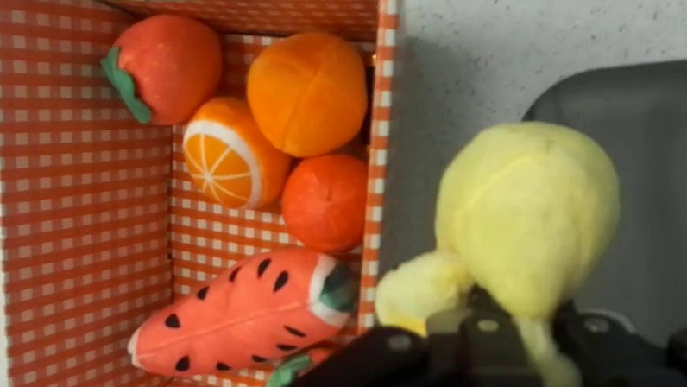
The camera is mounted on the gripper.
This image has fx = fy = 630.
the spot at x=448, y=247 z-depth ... 165 mm.
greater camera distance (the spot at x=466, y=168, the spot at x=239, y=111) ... The spot at x=239, y=111.
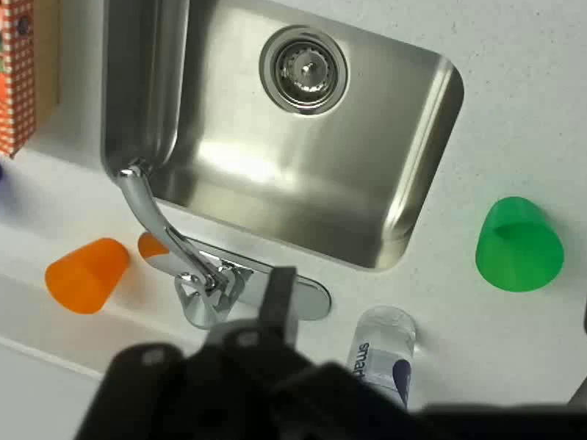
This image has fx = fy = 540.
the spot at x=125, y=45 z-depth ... 623 mm.
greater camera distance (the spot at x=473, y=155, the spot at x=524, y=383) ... The spot at x=524, y=383.
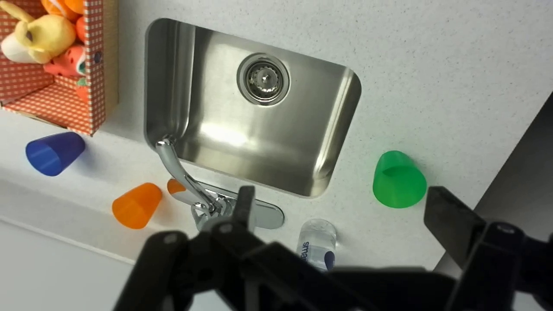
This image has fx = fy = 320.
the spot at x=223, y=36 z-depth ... 650 mm.
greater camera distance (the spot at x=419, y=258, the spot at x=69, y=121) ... The spot at x=419, y=258.
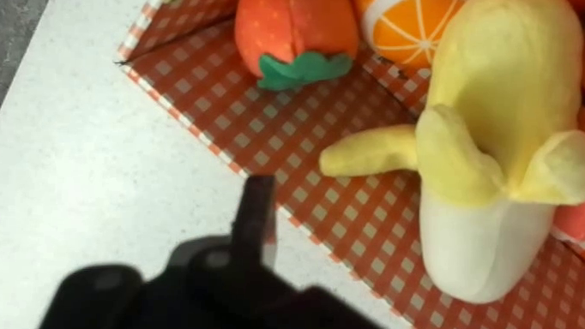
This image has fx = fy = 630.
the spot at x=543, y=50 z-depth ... 202 mm.
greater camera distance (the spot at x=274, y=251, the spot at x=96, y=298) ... The spot at x=274, y=251.
